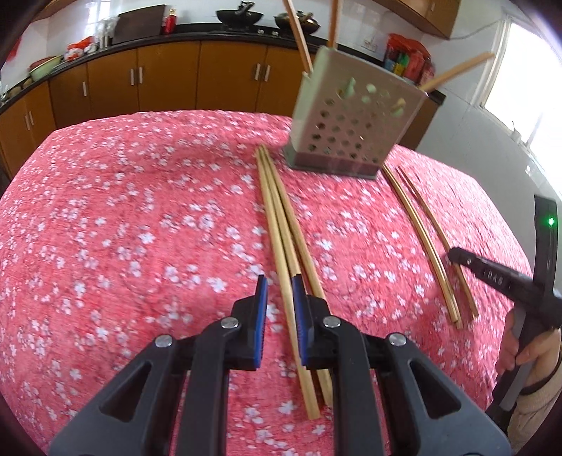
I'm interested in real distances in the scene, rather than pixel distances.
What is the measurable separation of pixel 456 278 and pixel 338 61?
0.270m

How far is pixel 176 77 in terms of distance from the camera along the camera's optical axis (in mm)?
907

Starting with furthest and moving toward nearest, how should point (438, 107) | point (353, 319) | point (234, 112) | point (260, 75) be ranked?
point (438, 107), point (260, 75), point (234, 112), point (353, 319)

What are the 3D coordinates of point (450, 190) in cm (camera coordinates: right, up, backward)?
(37.2, 8.5, -35.8)

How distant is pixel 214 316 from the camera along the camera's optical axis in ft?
0.411

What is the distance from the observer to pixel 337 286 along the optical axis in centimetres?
15.8

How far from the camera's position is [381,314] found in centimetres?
14.9

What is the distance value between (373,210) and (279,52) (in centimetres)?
122.0

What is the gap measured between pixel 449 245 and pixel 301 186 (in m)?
0.213

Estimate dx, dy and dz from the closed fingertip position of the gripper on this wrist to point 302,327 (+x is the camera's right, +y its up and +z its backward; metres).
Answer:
(0.009, -0.004, 0.053)

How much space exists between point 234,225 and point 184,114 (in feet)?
0.786

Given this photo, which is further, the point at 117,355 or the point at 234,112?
the point at 234,112

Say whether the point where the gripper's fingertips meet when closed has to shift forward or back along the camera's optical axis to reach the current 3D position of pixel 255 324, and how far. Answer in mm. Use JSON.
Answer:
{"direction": "back", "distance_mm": 52}

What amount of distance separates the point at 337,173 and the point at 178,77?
1229mm

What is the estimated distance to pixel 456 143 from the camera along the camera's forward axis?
1241mm

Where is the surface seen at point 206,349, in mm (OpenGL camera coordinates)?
(-25, -41, -62)

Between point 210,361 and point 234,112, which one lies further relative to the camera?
point 234,112

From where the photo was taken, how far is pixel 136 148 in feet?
0.701

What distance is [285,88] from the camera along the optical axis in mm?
1139

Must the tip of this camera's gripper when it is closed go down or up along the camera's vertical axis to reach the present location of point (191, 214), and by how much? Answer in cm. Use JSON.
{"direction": "up", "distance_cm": 4.7}

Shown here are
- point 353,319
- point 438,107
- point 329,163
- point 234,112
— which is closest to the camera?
point 353,319

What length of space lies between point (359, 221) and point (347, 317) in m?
0.103

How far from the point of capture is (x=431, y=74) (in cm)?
112.2

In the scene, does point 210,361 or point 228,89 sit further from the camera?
point 228,89

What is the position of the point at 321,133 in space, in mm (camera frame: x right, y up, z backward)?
(44, 102, -212)

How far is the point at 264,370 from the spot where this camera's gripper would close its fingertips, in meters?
0.056

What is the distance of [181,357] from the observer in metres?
0.062
